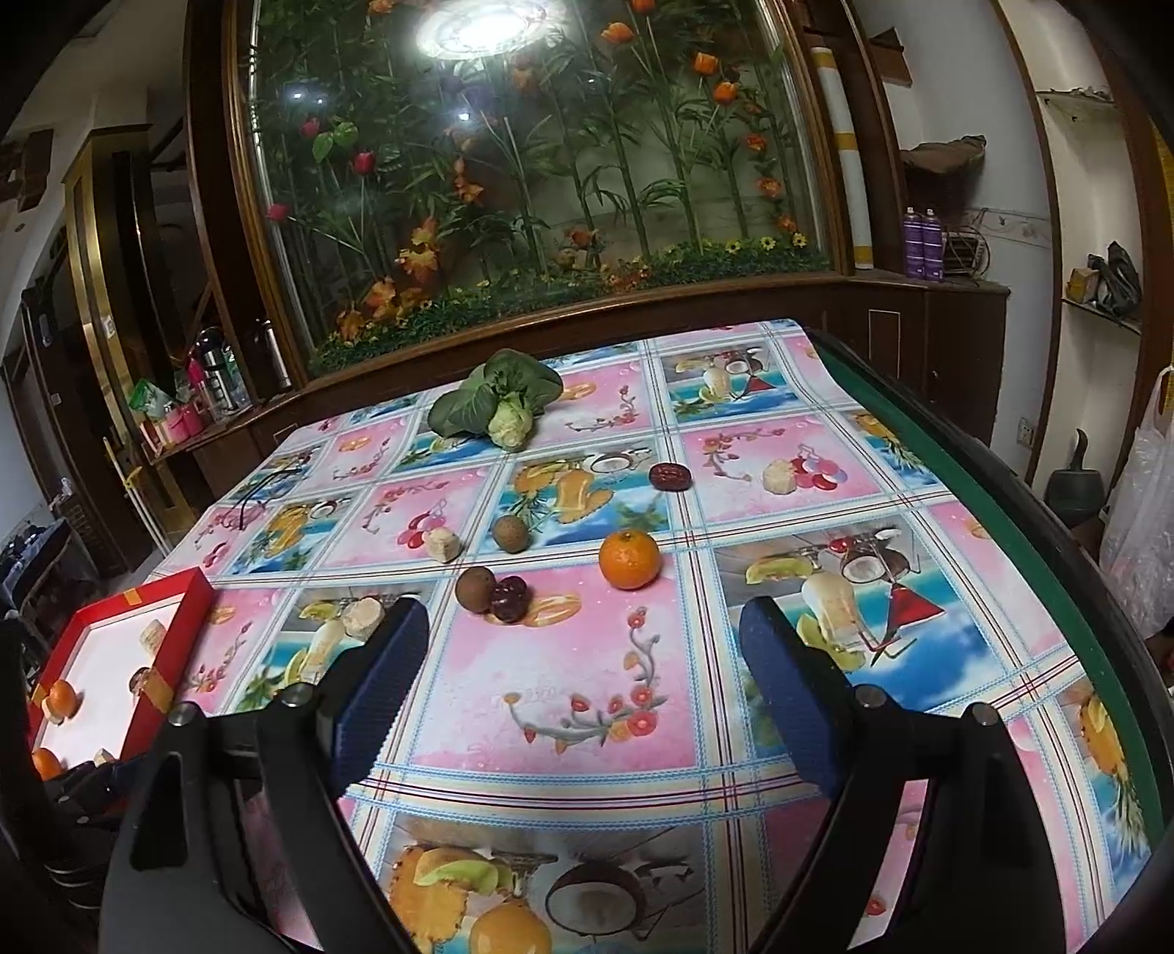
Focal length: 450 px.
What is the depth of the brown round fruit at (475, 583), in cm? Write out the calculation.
True span: about 2.4 cm
Edges: (468, 610), (480, 566)
Apparent span = sqrt((480 - 468)^2 + (610 - 566)^2) = 46 px
Depth = focal length * true span / apparent span = 450 * 2.4 / 46 = 23.5 cm
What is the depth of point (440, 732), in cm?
17.3
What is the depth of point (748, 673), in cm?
17.0
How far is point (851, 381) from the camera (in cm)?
39.1
